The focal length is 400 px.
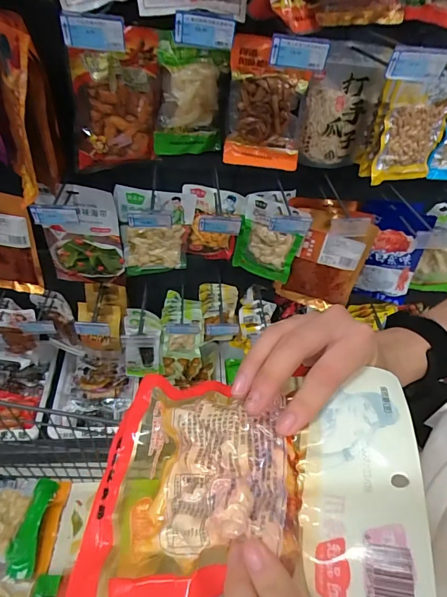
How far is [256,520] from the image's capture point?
0.212 meters

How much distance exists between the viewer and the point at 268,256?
1022mm

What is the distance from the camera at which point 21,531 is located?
79.5 centimetres

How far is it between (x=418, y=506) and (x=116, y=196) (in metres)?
0.869

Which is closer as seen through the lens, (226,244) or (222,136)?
(222,136)

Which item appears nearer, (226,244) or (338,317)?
(338,317)

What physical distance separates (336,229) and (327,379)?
0.665m

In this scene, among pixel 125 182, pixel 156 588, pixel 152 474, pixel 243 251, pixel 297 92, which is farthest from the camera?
pixel 243 251

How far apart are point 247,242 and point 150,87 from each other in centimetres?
41.8

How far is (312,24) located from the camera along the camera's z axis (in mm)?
697

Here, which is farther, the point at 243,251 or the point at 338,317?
the point at 243,251

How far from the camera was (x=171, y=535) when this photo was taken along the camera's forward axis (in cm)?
23.1

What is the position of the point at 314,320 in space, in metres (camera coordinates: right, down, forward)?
(0.064, 0.015, 0.277)

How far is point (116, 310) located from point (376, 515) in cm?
99.0

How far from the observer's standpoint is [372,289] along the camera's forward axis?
108.4cm

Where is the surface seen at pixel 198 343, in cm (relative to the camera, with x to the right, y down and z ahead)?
(-7.6, 13.6, 119.8)

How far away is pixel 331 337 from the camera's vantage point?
10.48 inches

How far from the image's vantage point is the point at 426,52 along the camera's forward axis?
56.1cm

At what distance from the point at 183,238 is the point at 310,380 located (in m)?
0.820

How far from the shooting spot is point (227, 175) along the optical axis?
1.062m

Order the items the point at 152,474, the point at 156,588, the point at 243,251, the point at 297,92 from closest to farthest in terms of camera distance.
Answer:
the point at 156,588
the point at 152,474
the point at 297,92
the point at 243,251

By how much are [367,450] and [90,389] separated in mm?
1255

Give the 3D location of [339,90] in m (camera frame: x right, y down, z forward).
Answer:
(0.257, -0.459, 0.882)
